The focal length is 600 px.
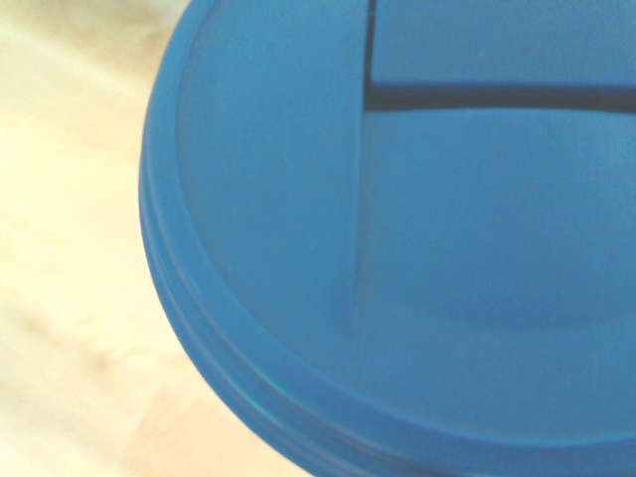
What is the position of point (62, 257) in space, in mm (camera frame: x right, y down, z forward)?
(-136, 13, 321)

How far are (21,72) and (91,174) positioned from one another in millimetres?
74

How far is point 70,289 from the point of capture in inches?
12.47

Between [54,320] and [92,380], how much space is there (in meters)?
0.037

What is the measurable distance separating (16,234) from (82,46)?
114mm

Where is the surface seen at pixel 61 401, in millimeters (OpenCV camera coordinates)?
(-129, 84, 304)

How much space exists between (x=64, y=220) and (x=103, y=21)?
12.0 centimetres

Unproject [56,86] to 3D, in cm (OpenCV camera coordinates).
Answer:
(-14.9, -8.3, 34.4)

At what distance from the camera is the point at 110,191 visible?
0.330 m

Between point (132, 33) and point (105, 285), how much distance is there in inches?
5.82

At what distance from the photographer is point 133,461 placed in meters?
0.299

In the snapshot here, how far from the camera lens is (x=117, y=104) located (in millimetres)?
342

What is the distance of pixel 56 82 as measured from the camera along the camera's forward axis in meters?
0.344

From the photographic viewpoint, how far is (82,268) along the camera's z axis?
0.320 m

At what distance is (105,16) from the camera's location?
0.354m

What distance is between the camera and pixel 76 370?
1.007 feet

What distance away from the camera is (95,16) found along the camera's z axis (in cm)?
35.3

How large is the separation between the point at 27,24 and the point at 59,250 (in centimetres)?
13.7
